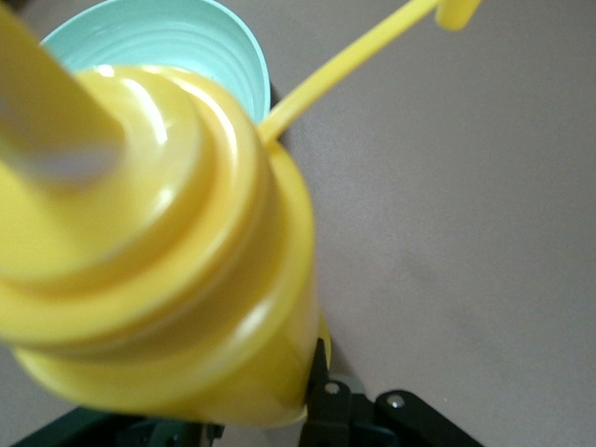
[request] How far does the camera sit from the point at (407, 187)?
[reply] I'd estimate 20.2 cm.
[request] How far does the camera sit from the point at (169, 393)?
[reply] I'd estimate 5.6 cm.
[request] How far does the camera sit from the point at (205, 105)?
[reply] I'd estimate 6.2 cm.
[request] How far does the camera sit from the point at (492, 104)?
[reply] I'd estimate 20.6 cm.
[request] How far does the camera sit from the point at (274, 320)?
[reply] I'd estimate 6.8 cm.
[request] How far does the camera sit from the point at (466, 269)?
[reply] I'd estimate 18.4 cm.
